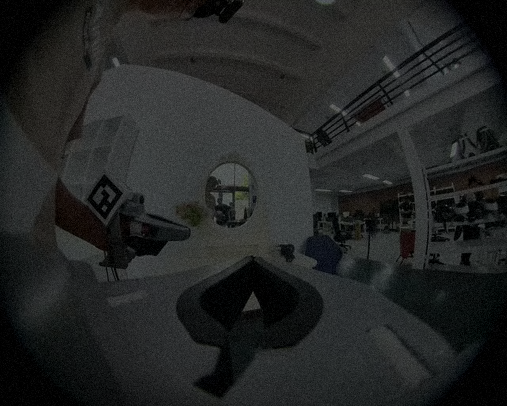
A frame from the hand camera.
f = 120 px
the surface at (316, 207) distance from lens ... 16.1 ft
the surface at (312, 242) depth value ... 3.6 ft
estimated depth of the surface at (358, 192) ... 14.9 ft
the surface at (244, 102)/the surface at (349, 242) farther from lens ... The surface at (349, 242)
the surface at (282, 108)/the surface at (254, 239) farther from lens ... The surface at (282, 108)
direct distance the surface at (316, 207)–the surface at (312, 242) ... 14.3 ft
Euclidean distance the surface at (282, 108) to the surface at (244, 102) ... 14.7 ft
